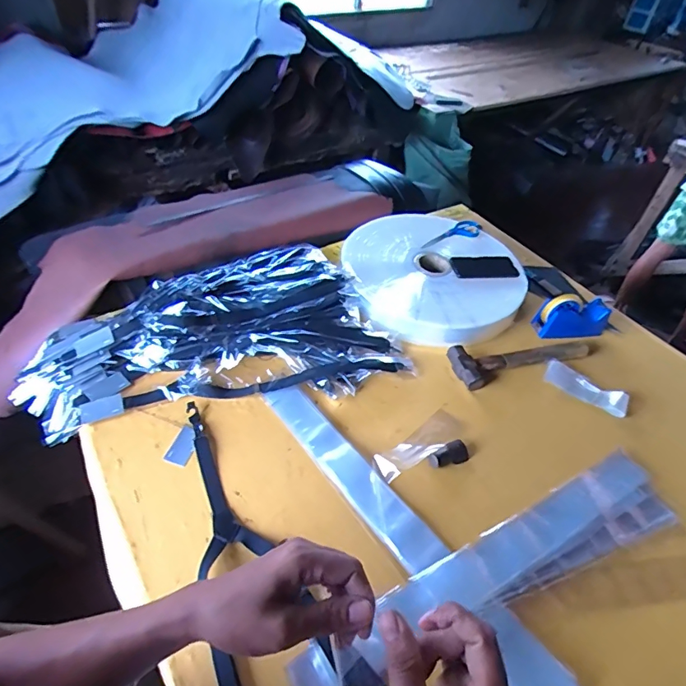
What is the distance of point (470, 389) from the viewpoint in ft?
3.035

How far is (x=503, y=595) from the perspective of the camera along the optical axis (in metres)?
0.661

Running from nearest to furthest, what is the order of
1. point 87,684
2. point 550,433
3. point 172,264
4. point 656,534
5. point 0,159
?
point 87,684 → point 656,534 → point 550,433 → point 172,264 → point 0,159

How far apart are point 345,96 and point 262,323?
126.2 cm

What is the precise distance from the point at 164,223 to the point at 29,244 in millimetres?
406

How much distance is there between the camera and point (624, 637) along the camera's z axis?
635 millimetres

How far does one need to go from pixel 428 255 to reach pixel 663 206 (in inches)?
59.82

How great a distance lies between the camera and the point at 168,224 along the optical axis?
1.177 metres

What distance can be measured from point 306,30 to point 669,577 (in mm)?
1709

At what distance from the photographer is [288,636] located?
31.1 cm

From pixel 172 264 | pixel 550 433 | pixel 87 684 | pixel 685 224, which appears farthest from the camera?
pixel 685 224

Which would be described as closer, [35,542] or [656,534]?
[656,534]

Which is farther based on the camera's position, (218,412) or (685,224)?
(685,224)

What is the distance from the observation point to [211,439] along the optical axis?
0.809m

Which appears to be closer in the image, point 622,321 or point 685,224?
point 622,321

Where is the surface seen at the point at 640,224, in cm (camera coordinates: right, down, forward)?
(137.6, -54.6, 212.7)

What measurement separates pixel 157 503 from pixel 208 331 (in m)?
0.338

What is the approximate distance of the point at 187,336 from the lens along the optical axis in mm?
903

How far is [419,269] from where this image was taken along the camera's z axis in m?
1.104

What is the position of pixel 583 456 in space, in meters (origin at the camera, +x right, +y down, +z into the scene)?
(0.445, 0.211, 0.850)

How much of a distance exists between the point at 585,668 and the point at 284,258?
36.56 inches

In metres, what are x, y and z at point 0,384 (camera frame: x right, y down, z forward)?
(-0.778, 0.094, 1.044)

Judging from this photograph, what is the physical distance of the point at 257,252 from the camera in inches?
43.92
